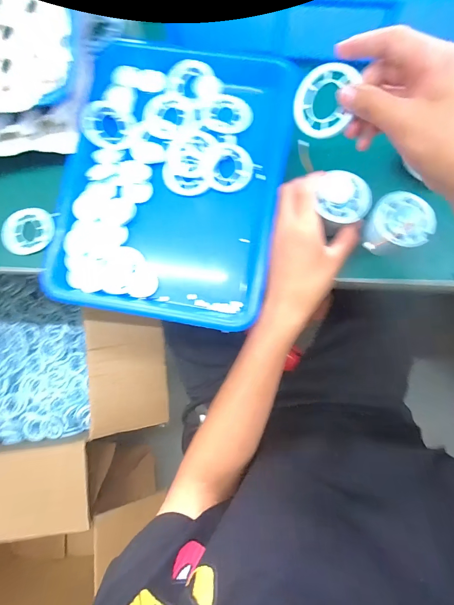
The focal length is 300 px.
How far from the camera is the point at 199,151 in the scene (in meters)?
0.369

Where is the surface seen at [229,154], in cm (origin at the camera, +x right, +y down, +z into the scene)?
(0.3, -17.9, 36.7)

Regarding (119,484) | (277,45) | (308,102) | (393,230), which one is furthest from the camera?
(119,484)

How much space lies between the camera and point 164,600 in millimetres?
231

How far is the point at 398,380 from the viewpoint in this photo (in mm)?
539

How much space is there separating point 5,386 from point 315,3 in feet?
3.246

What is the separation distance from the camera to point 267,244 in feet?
1.129

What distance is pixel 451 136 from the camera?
8.51 inches

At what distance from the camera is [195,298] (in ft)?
1.189

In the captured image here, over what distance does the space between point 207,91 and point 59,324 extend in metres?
0.662

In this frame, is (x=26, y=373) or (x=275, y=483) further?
(x=26, y=373)

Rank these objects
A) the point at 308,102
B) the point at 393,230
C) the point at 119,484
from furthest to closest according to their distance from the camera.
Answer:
the point at 119,484 > the point at 393,230 > the point at 308,102

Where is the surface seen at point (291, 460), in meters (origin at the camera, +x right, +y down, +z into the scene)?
(0.073, 0.177, 0.341)

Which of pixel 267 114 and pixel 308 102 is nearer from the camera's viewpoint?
pixel 308 102

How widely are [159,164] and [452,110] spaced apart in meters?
0.293

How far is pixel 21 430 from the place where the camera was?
0.786 m

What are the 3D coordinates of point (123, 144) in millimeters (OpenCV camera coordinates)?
(-130, -199, 380)

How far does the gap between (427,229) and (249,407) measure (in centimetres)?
26.4

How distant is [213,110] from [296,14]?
130 millimetres

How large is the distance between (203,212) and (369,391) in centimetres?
43.3

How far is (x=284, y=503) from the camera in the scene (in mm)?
283

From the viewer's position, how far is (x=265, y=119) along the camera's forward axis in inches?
14.73

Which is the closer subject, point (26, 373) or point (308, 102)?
point (308, 102)
